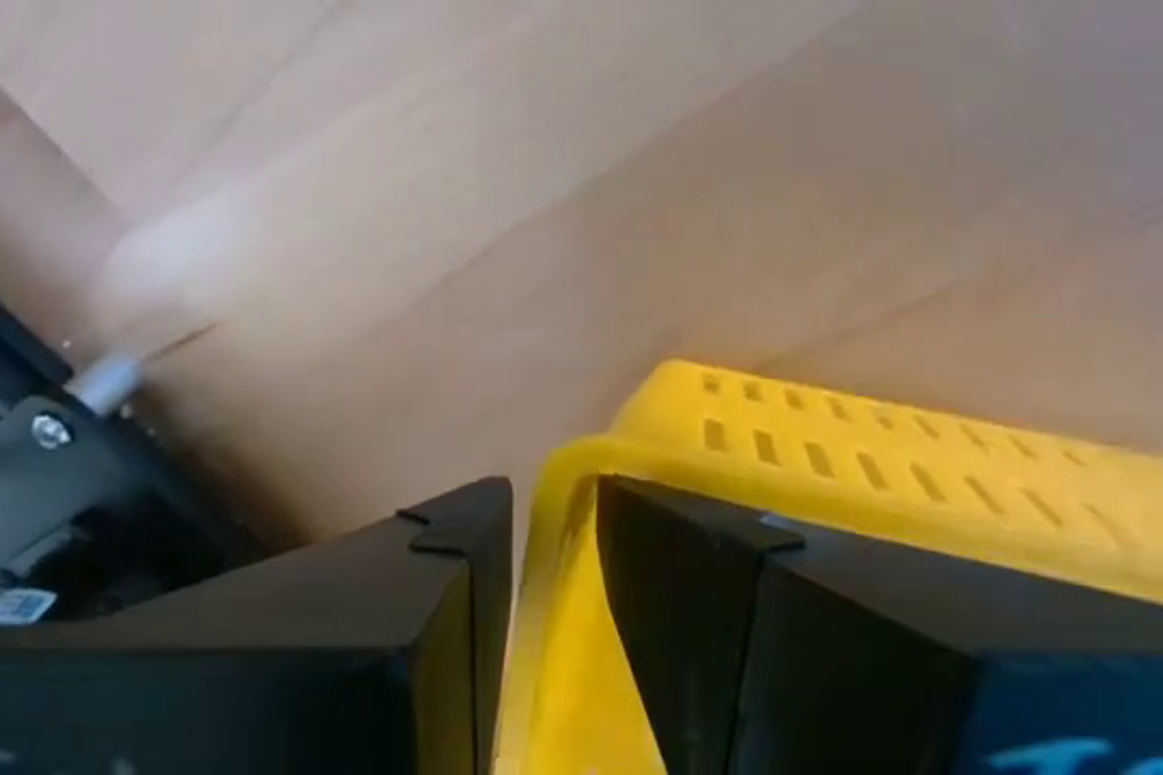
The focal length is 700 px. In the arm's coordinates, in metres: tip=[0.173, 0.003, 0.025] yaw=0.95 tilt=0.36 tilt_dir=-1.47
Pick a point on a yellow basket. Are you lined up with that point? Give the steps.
Yellow basket: pixel (1028, 502)
Going straight down, the gripper lands at: (545, 516)
Error right in the picture ≈ 0.067 m
Error up in the picture ≈ 0.010 m
Picture right, in the arm's axes = (cos(yaw), sin(yaw)) = (cos(0.95), sin(0.95)) = (0.582, 0.813)
Picture up, in the arm's axes = (-sin(yaw), cos(yaw)) = (-0.813, 0.582)
Move = error right * picture right + error up * picture up = 0.067 * (0.582, 0.813) + 0.010 * (-0.813, 0.582) = (0.031, 0.060) m
Goal = tip + move = (0.173, 0.003) + (0.031, 0.060) = (0.204, 0.063) m
Length of the move = sqrt(0.031^2 + 0.060^2) = 0.068 m
Lined up (within 0.02 m)? 0.068 >= 0.02, so no
